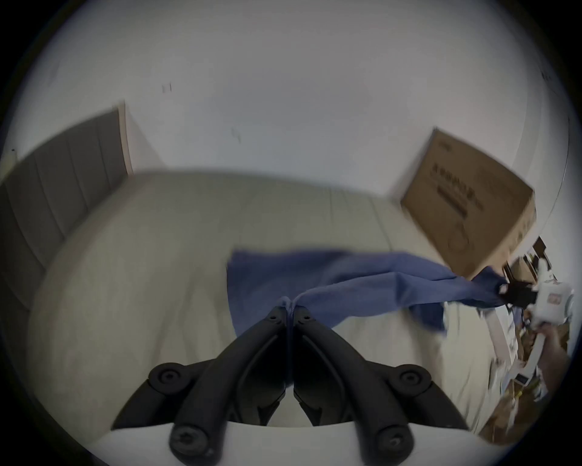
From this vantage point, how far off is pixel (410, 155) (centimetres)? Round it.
68cm
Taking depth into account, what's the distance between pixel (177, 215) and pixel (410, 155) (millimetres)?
1018mm
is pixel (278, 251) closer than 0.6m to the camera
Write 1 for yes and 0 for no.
1
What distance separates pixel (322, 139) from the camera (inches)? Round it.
25in
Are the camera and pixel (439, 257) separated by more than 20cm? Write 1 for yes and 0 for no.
1
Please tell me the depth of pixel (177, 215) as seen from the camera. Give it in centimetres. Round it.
40cm
